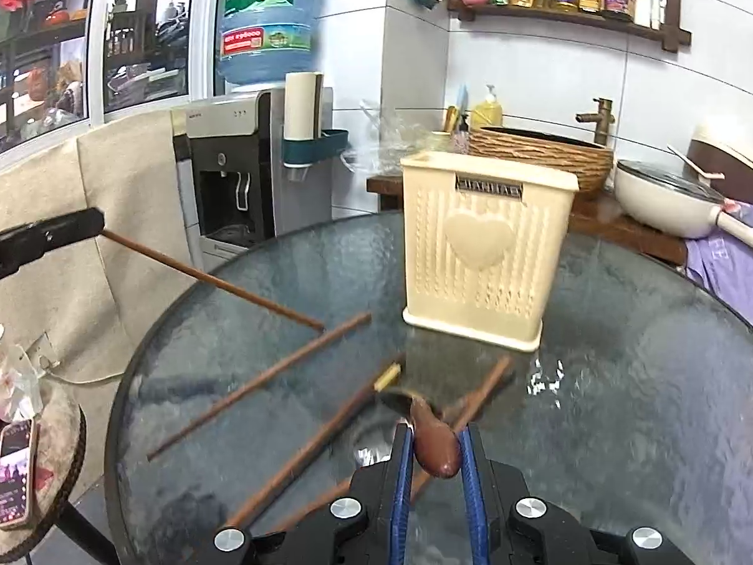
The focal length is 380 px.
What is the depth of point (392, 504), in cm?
8.0
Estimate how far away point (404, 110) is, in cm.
97.3
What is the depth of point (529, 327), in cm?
34.0
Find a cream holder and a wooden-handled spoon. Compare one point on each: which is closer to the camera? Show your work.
Cream holder: pixel (485, 257), depth ≈ 31.3 cm
Wooden-handled spoon: pixel (436, 454), depth ≈ 11.4 cm
Compare the depths: 11.4 < 31.3
Closer: wooden-handled spoon
